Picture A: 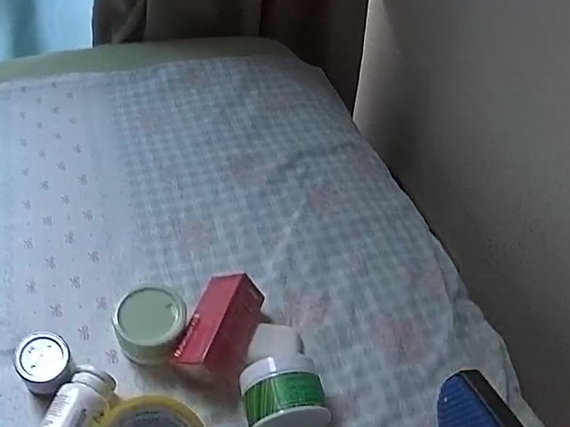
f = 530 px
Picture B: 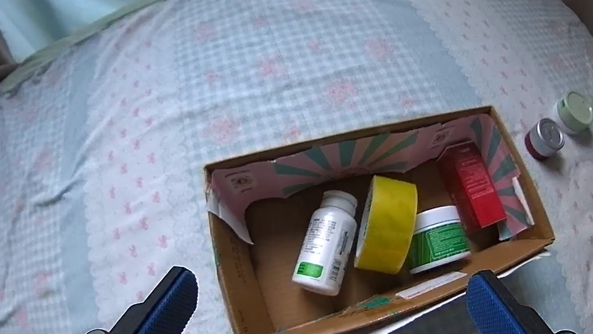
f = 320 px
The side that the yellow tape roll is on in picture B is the right.
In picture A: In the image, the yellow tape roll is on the left.
